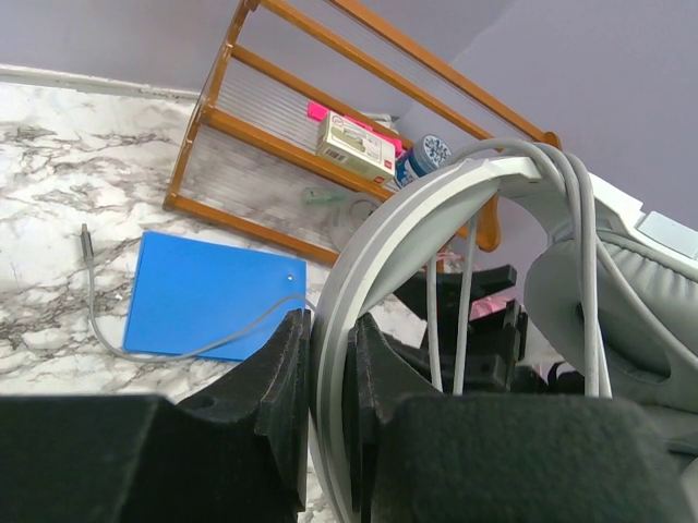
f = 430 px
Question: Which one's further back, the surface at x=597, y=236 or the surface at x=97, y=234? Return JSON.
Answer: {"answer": "surface at x=97, y=234"}

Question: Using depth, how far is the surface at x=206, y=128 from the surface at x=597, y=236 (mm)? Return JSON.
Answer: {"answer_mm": 639}

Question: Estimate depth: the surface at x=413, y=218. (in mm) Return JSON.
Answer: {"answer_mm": 132}

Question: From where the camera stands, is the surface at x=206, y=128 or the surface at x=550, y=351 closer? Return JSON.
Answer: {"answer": "surface at x=550, y=351"}

